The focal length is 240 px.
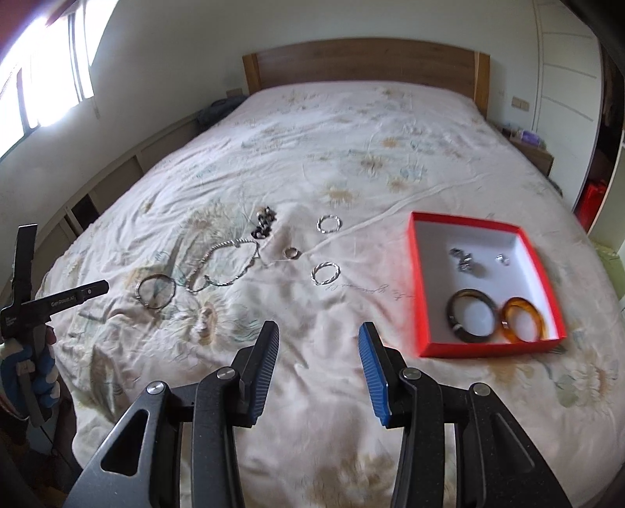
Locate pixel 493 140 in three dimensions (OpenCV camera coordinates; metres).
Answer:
(0.722, -0.516, 0.693)

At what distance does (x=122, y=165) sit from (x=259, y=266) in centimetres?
158.0

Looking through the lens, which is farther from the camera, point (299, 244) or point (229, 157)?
point (229, 157)

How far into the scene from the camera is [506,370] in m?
0.180

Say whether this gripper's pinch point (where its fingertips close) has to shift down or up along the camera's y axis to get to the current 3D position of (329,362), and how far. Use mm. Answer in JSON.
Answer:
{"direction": "down", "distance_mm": 62}

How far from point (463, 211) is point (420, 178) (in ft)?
0.421

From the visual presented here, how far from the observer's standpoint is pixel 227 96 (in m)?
1.647

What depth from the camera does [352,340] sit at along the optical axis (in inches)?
9.66

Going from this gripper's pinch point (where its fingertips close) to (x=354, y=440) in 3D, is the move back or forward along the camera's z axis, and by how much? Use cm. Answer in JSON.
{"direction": "forward", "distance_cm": 3.9}

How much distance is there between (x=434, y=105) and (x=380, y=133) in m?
0.670

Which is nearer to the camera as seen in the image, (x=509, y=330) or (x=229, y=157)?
(x=509, y=330)

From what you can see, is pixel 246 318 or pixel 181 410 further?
pixel 246 318

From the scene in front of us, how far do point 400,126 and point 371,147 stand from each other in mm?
309

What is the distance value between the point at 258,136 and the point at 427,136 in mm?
614

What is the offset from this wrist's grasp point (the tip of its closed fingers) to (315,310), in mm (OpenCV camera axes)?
(-4, 15, 151)

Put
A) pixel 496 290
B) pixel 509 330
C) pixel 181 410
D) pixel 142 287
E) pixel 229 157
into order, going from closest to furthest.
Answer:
pixel 181 410
pixel 509 330
pixel 496 290
pixel 142 287
pixel 229 157

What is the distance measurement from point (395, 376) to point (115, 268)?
1.832 feet

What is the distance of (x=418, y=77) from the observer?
1.174 metres

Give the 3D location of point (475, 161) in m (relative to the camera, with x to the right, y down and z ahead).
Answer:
(0.443, -0.293, 0.524)

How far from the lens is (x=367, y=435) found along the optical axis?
171 mm

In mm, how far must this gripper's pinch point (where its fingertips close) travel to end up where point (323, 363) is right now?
122

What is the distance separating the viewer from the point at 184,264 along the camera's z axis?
360 mm

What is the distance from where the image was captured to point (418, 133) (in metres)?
0.712

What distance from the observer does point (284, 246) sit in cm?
37.1

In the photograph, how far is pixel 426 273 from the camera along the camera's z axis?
29.6 cm

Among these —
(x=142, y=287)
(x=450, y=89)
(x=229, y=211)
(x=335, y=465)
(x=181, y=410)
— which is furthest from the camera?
(x=450, y=89)

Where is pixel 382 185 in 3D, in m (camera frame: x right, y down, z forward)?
(0.126, -0.160, 0.446)
